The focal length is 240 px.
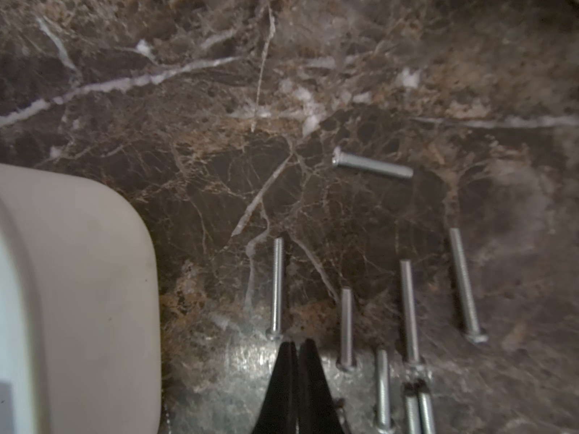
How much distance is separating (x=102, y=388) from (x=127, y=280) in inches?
1.31

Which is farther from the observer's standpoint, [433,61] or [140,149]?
[140,149]

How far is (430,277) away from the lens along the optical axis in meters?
0.104

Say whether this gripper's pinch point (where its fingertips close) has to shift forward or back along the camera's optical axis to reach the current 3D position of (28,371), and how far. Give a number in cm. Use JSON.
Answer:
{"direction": "back", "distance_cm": 3.6}

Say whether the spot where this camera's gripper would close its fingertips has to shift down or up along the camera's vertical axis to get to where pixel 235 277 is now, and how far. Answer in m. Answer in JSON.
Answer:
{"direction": "up", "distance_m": 0.023}

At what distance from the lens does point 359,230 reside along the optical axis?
4.25 inches

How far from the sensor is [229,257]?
0.119 m

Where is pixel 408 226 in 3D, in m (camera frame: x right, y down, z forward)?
(0.051, 0.004, 0.104)

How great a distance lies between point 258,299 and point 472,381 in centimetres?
9.9

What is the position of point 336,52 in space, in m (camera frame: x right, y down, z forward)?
(0.021, -0.066, 0.105)

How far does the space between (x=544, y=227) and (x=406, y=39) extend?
0.090 meters

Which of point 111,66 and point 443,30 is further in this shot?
point 111,66

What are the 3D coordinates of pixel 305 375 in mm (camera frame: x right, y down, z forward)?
(5, 46, 76)

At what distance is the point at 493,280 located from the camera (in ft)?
0.327

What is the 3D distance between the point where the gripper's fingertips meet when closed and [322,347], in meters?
0.024

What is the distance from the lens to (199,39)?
0.379ft

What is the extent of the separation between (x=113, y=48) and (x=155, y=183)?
6.7 cm

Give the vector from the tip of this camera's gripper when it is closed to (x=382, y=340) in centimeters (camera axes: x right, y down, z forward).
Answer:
(4.0, 0.1, 1.4)

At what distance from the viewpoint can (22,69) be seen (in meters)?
0.133

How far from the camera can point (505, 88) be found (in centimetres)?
9.5

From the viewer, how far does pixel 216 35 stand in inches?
4.49

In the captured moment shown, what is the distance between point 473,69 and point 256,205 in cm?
10.4

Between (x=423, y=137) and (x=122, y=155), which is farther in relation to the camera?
(x=122, y=155)

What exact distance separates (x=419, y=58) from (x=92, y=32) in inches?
6.22

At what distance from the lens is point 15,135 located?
13.7cm
